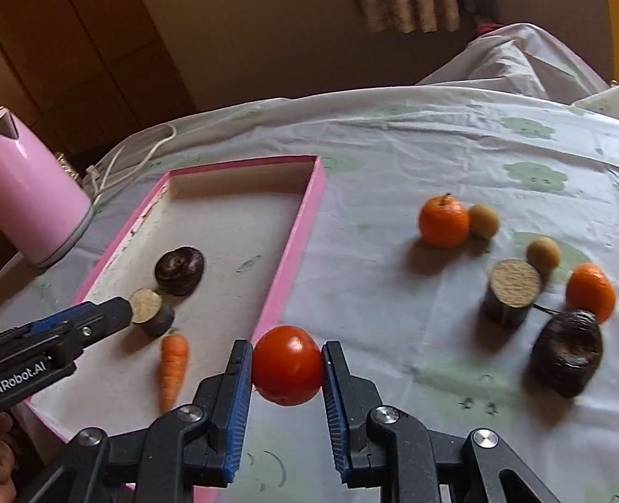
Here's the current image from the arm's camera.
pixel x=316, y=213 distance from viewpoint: 29.2 centimetres.
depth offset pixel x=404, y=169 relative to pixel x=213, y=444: 23.7 centimetres.
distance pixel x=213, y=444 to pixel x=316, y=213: 24.0 centimetres.
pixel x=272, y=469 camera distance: 15.4 centimetres.
